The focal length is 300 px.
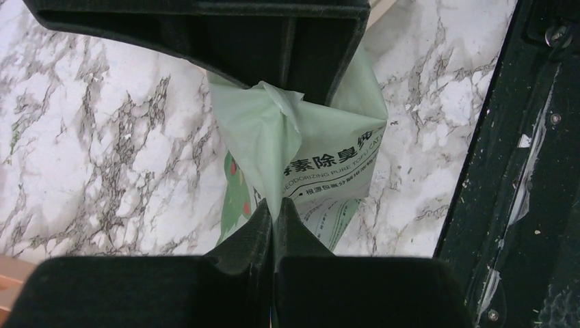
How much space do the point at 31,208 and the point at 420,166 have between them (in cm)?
48.4

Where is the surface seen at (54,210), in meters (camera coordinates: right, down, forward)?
(-0.298, 0.054, 0.367)

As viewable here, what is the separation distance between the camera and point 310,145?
14.2cm

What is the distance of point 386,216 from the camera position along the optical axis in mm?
350

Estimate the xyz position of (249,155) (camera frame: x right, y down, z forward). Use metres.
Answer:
(-0.019, -0.005, 0.132)

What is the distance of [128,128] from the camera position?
14.57 inches

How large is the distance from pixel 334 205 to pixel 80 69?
0.384 metres

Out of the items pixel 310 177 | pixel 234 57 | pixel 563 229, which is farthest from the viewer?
pixel 563 229

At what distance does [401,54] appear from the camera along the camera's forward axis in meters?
0.362

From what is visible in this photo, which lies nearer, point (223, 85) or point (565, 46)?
point (223, 85)

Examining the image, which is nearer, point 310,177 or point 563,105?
point 310,177

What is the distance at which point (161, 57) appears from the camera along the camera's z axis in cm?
37.4

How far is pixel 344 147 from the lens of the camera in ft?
0.494

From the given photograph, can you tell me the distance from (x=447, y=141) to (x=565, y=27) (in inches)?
7.51

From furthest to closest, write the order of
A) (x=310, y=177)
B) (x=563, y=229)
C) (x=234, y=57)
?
(x=563, y=229) > (x=310, y=177) > (x=234, y=57)

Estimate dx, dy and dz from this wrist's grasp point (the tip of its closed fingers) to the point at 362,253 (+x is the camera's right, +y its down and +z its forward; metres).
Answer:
(0.089, 0.083, 0.199)

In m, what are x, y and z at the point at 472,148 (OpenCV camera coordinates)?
(0.216, -0.023, 0.354)

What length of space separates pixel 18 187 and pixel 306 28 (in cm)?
44.8

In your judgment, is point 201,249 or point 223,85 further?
point 201,249

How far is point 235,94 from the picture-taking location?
129mm

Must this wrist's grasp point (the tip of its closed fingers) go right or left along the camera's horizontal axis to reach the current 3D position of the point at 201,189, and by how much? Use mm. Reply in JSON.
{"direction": "left", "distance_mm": 104}

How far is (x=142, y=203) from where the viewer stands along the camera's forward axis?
1.190 ft

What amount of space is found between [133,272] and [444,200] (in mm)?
373

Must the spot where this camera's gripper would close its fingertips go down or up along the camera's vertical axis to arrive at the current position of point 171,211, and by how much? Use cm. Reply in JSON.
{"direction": "down", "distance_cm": 3.5}

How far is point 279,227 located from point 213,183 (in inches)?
10.72

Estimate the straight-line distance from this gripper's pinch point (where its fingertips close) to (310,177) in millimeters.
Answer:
23

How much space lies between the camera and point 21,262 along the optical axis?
1.180 ft
